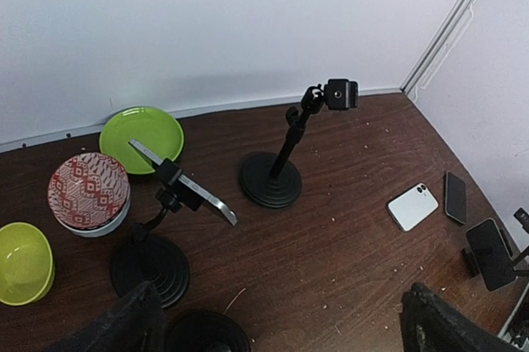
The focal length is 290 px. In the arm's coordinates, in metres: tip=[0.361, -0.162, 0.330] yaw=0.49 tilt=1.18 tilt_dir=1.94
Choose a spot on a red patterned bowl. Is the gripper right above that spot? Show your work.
Red patterned bowl: at (88, 186)
Spot straight below the gripper: (214, 349)
Offset right in the picture ≈ -0.219 m
Offset up in the picture ≈ 0.186 m
Picture right, in the arm's axes = (cos(yaw), sin(yaw)) = (cos(0.49), sin(0.49)) = (0.882, 0.471)
Picture up, in the arm's axes = (-sin(yaw), cos(yaw)) = (-0.471, 0.882)
Move = offset right × picture right + offset up × picture up = -0.219 × (0.882, 0.471) + 0.186 × (-0.471, 0.882) = (-0.281, 0.061) m
New position = tip + move = (0.361, -0.162) + (-0.281, 0.061) = (0.080, -0.101) m
Length of the move = √((-0.281)² + 0.061²) = 0.288 m
Lined up (within 0.02 m)? 0.288 ≥ 0.02, so no
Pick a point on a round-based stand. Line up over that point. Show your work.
Round-based stand: at (270, 192)
Spot straight below the gripper: (214, 349)
Offset right in the picture ≈ 0.063 m
Offset up in the picture ≈ 0.253 m
Picture right, in the arm's axes = (cos(yaw), sin(yaw)) = (cos(0.49), sin(0.49)) = (0.882, 0.471)
Picture up, in the arm's axes = (-sin(yaw), cos(yaw)) = (-0.471, 0.882)
Move = offset right × picture right + offset up × picture up = 0.063 × (0.882, 0.471) + 0.253 × (-0.471, 0.882) = (-0.064, 0.253) m
New position = tip + move = (0.361, -0.162) + (-0.064, 0.253) = (0.297, 0.091) m
Length of the move = √((-0.064)² + 0.253²) = 0.261 m
Lined up to begin with (within 0.02 m)? 0.261 ≥ 0.02, so no
